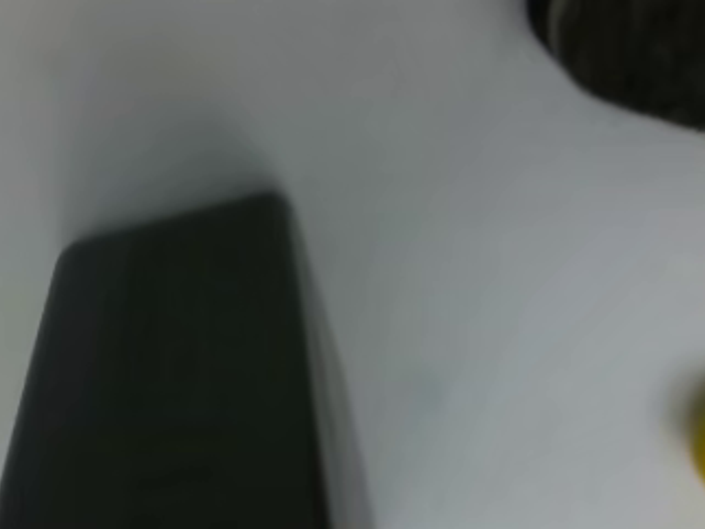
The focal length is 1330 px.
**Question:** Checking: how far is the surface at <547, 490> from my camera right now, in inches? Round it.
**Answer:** It's roughly 8 inches from the lens.

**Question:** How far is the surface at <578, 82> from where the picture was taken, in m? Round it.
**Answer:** I'd say 0.16 metres.

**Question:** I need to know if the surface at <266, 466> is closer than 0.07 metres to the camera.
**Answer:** No.

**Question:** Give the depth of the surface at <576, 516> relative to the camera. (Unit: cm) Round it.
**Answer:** Depth: 20 centimetres.

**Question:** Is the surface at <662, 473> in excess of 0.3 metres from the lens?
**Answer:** No.

